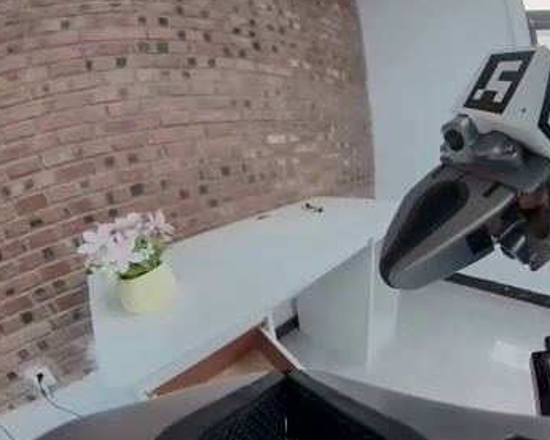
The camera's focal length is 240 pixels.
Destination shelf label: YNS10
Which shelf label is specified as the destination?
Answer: YNS10
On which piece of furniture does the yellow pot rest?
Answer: On the white desk.
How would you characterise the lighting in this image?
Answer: The scene is brightly and fairly evenly lit.
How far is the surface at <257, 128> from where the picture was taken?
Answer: Approximately 117.6 cm.
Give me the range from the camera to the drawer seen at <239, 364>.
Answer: It's 57.4 cm away.
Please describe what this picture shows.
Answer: The picture shows a white desk with an open drawer and a pot of flowers on top, set against a brick-patterned wall, with parts of robotic equipment in the foreground.
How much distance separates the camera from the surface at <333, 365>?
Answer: Around 108.6 cm.
